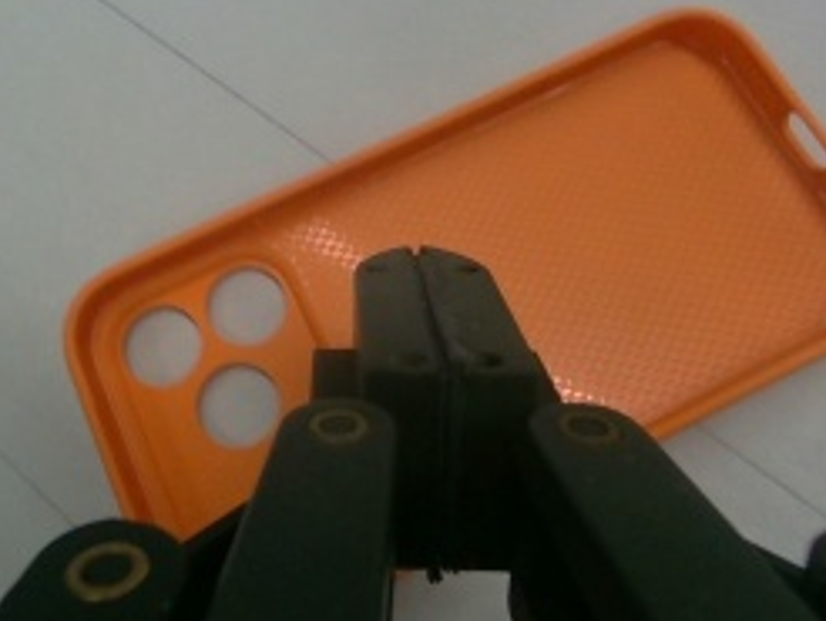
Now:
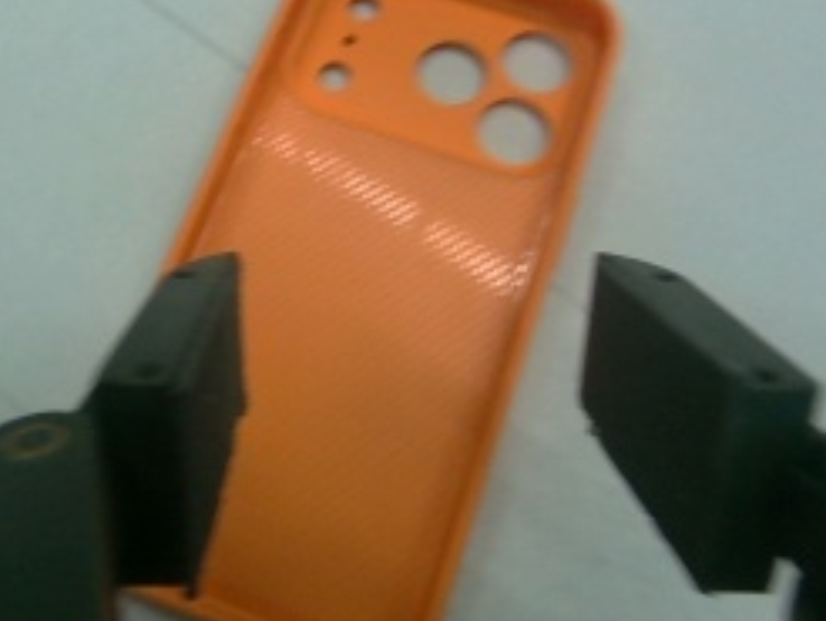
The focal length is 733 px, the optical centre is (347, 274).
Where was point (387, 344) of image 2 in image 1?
hidden
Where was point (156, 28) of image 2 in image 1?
[152, 60]
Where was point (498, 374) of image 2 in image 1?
hidden
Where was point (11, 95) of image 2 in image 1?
[7, 135]
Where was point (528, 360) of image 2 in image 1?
hidden
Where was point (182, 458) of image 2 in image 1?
on the gripper
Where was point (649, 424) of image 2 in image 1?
on the gripper
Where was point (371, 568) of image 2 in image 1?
out of view
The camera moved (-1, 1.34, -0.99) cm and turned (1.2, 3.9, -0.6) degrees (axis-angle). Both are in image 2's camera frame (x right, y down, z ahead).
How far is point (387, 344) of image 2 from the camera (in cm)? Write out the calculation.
In image 1: hidden, so can't triangulate
Depth ≈ 15.7 cm
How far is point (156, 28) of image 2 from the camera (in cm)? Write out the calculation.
In image 1: (152, 60)
Lens distortion: small
Without the rotation = (152, 60) rotated by (-1.2, -3.9, 0.6) degrees = (101, 70)
Parallax in x = 101 − 156 = -55 px
Pixels from centre = 101 − 347 = -246 px
Depth = (focal length × move right − pixels from centre × move ahead) ÷ parallax = (733 × (-1) − (-246) × (-0.99)) ÷ (-55) = (-733 − 243.54) ÷ (-55) = -976.54 ÷ (-55) = 17.8 cm
